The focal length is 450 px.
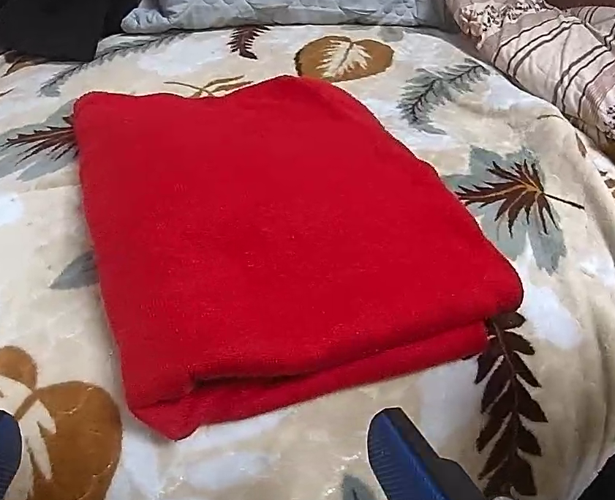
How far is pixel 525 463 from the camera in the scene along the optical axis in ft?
0.645

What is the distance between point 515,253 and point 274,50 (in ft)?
1.177

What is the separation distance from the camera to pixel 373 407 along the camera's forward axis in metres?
0.198

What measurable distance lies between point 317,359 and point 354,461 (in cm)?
5.4

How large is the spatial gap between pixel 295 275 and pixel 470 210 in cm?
18.4

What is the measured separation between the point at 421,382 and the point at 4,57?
622mm

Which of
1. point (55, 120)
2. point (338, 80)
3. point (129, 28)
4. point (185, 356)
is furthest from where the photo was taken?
point (129, 28)

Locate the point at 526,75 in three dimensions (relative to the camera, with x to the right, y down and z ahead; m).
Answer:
(0.290, -0.218, 0.494)

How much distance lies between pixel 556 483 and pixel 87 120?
14.51 inches

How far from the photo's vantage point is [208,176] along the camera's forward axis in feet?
0.705

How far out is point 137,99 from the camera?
0.301 metres

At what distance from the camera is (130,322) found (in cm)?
16.0

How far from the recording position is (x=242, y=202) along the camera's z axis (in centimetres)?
20.5

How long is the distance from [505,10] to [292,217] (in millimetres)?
567

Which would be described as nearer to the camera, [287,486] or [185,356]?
[185,356]

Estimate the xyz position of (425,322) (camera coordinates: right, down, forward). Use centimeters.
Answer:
(5.2, 3.0, 19.2)

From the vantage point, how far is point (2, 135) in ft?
1.108

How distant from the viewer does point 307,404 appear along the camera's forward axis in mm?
194

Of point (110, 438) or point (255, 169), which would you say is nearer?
point (110, 438)

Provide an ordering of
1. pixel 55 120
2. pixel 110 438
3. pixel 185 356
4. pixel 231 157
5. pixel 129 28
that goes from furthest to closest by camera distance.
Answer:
pixel 129 28 → pixel 55 120 → pixel 231 157 → pixel 110 438 → pixel 185 356

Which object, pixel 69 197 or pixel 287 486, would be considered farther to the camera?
pixel 69 197

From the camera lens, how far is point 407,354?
197 millimetres

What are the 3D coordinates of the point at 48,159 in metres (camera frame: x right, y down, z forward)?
(-0.201, -0.077, 0.311)
